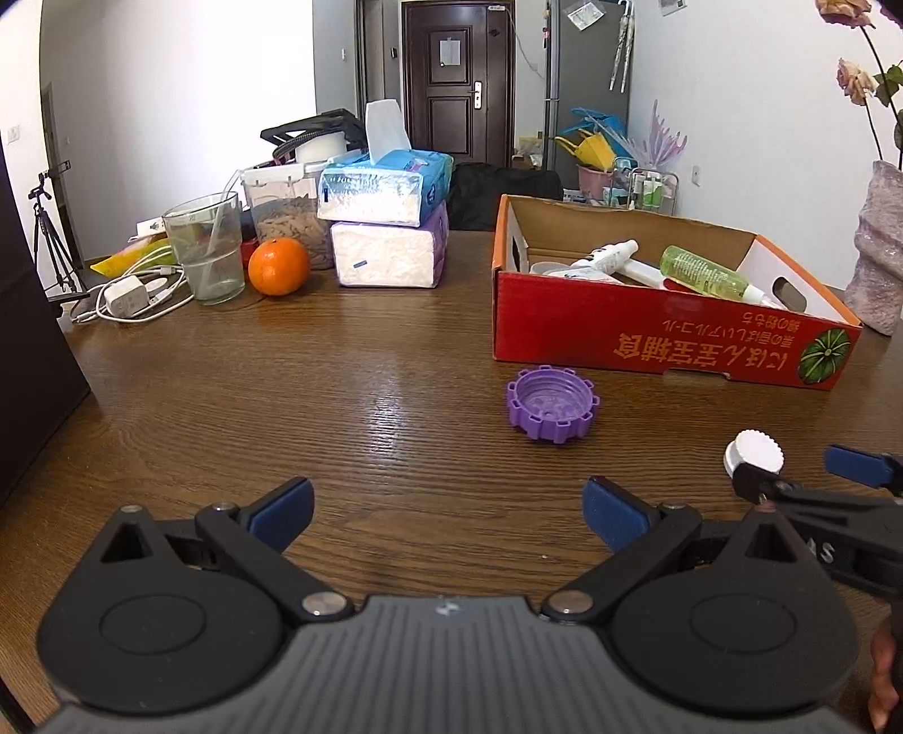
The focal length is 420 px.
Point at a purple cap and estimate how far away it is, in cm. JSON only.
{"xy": [556, 406], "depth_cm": 24.1}
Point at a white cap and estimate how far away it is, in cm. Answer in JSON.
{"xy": [754, 447], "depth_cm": 20.1}
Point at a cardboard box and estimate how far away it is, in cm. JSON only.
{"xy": [543, 319], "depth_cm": 26.8}
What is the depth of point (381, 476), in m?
0.217
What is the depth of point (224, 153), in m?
2.222
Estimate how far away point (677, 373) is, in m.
0.284
